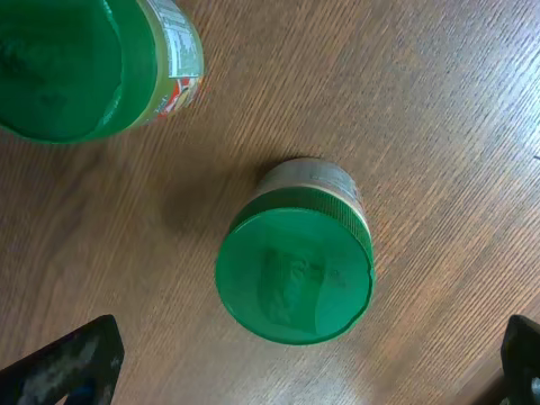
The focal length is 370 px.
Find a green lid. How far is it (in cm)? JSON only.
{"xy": [295, 273], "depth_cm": 14.8}
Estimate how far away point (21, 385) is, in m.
0.062
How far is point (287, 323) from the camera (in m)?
0.156
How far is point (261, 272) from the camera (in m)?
0.148
